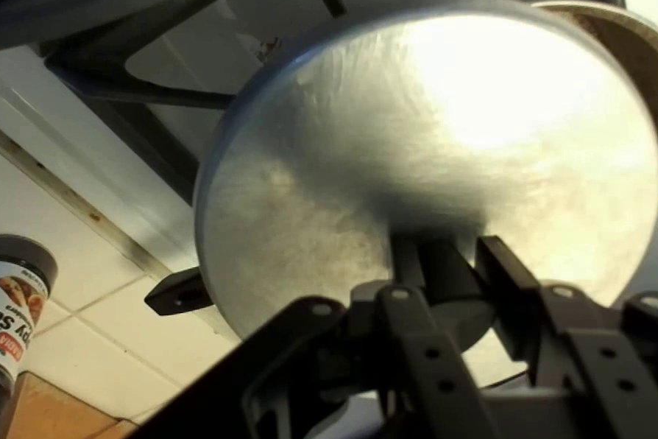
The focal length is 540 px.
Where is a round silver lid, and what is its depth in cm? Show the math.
Position in the image: (449, 120)
Edge pixels: (199, 179), (655, 137)
Span in pixels = √((655 - 199)² + (179 - 137)²) = 458 px
Actual span ≈ 13.5 cm
Distance = focal length × actual span / span in pixels = 540 × 13.5 / 458 = 15.9 cm
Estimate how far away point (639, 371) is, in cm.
9.3
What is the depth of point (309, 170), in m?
0.15
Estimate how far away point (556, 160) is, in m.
0.16
